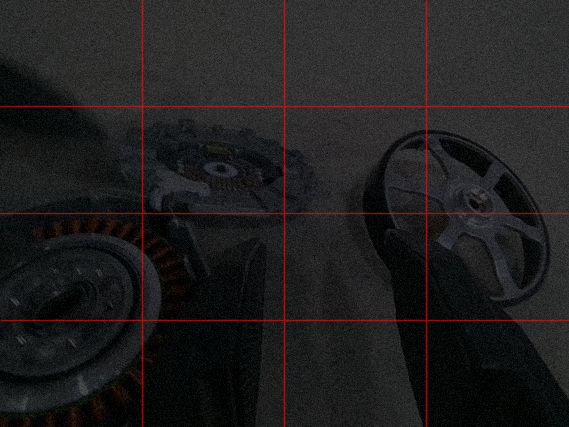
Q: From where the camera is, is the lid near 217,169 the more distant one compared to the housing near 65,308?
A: Yes.
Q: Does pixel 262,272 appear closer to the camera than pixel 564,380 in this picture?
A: Yes.
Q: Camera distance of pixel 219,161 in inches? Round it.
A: Looks like 7 inches.
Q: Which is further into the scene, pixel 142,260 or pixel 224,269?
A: The more distant is pixel 142,260.
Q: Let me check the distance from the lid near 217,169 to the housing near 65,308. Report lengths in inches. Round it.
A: That's roughly 3 inches.
